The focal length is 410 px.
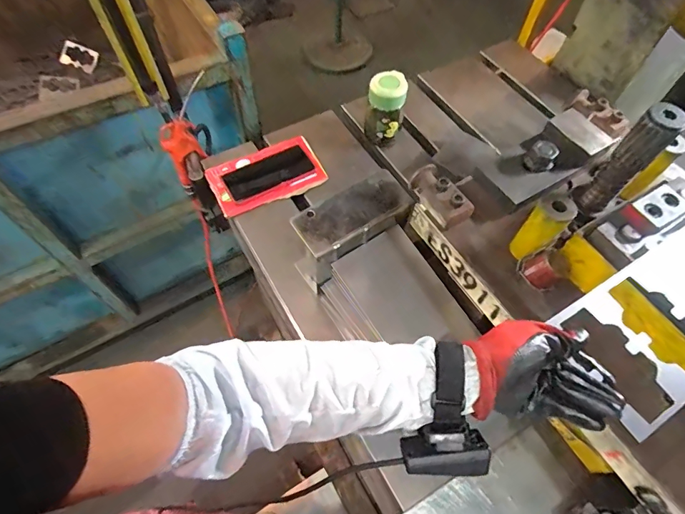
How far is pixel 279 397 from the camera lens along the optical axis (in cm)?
31.5

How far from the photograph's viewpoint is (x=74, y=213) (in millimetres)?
1086

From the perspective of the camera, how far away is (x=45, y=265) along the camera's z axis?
1.109m

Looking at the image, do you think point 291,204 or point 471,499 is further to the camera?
point 291,204

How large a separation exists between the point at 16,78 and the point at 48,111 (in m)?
0.927

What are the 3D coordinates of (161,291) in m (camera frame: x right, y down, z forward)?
(-0.676, 0.129, 1.537)

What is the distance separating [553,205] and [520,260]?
8.4 centimetres

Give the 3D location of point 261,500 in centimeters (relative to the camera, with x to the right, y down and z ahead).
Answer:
(-24.8, 74.3, 126.2)

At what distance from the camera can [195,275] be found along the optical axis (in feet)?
5.241

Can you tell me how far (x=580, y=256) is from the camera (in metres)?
0.497

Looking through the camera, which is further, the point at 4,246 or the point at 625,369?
the point at 4,246

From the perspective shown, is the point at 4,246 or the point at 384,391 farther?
the point at 4,246

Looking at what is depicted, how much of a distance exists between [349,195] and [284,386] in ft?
1.057

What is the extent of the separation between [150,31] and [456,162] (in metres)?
0.602

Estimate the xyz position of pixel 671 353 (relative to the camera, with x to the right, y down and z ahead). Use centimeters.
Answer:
(35.0, 10.2, 43.8)

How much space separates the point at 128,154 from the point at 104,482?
3.086ft

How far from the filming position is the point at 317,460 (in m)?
1.335

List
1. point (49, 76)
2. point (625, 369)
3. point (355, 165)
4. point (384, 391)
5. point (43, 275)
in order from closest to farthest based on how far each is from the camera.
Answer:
point (384, 391)
point (625, 369)
point (355, 165)
point (43, 275)
point (49, 76)

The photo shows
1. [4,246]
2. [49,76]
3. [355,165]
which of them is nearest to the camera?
[355,165]

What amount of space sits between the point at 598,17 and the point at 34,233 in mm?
1355

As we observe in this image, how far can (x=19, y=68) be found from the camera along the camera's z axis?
4.714ft

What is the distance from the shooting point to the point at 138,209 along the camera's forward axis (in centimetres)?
116.1

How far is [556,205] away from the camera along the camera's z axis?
18.38 inches
